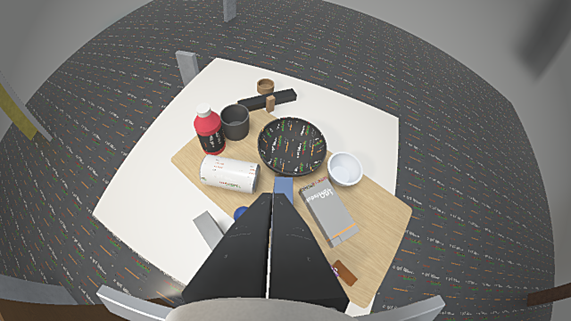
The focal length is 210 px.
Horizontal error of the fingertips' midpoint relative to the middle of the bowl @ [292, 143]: 23 centimetres
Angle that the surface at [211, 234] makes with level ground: 0°
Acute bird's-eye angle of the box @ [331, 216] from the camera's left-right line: 62°
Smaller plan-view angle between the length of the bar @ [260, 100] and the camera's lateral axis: 24°
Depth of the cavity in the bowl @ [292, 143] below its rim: 4 centimetres
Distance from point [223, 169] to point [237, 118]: 19 centimetres
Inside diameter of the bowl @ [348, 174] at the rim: 8 centimetres
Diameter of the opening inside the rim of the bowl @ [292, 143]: 15 centimetres
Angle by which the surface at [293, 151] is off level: 0°
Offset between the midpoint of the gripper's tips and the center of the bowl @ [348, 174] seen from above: 25 centimetres
